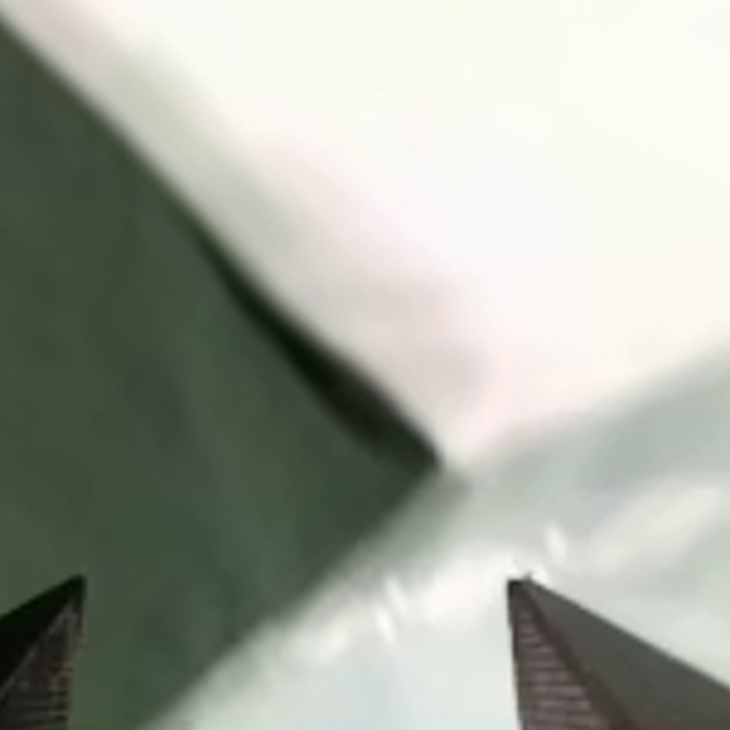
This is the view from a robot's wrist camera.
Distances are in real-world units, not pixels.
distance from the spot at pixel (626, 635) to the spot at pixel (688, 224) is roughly 61mm
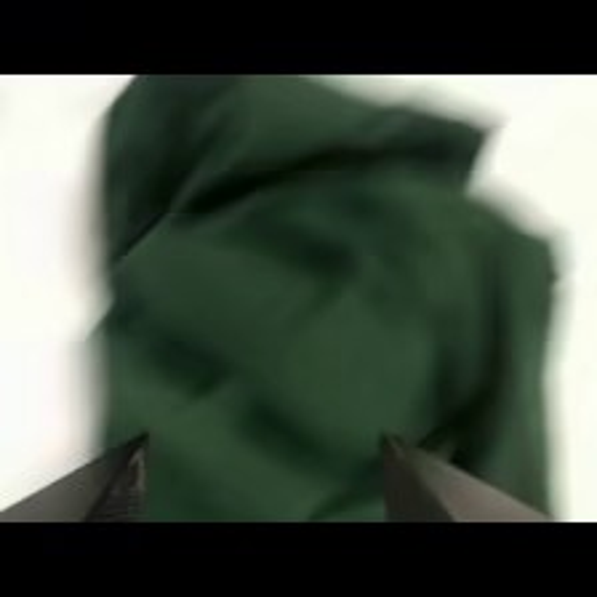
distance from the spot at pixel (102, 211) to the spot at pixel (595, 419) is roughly 304mm
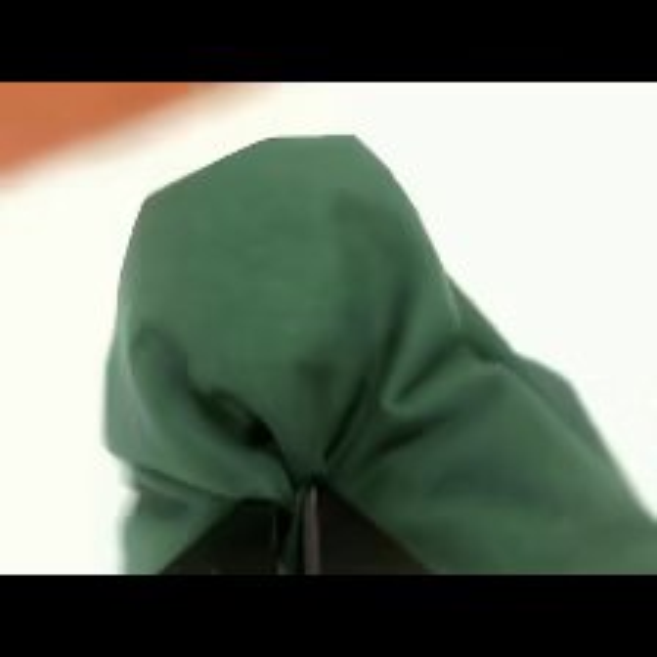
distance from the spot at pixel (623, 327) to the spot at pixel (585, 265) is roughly 39mm
